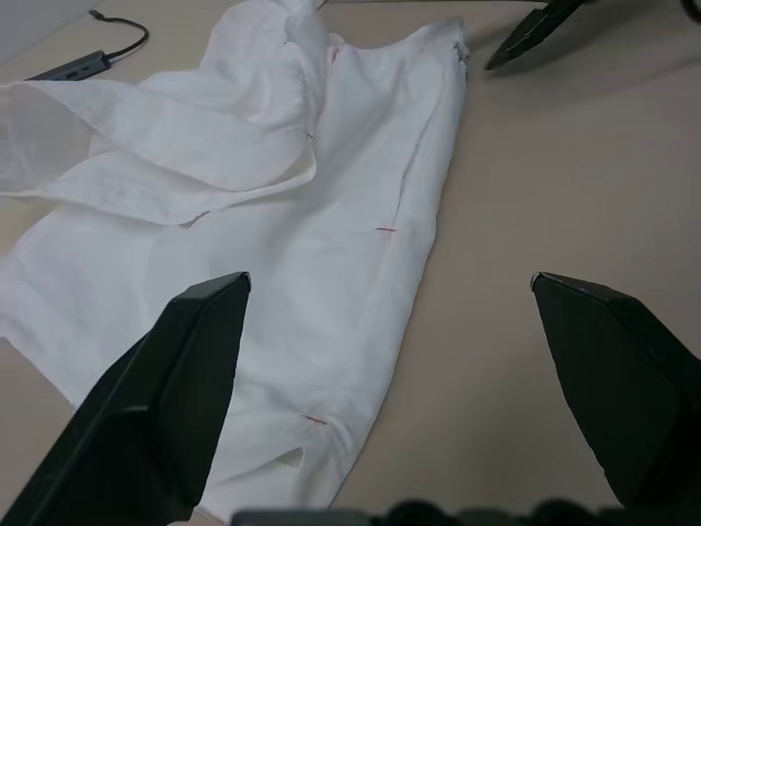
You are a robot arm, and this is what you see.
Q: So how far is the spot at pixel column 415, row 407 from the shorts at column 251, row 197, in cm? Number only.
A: 15.1
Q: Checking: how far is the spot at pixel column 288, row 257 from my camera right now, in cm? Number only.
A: 23.0
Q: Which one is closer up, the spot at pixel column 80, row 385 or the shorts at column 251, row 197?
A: spot at pixel column 80, row 385
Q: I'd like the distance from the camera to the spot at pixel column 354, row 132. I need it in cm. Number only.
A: 28.2
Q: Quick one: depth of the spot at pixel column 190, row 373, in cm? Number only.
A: 6.7
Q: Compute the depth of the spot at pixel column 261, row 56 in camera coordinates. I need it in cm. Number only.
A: 37.0
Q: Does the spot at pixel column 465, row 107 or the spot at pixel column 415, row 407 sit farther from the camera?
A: spot at pixel column 465, row 107
